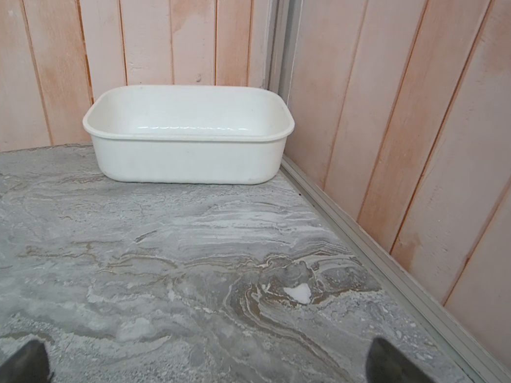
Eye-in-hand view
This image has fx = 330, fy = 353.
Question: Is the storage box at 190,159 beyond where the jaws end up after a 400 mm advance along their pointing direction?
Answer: No.

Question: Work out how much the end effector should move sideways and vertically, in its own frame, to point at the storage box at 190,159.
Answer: 24 mm to the left and 68 mm down.

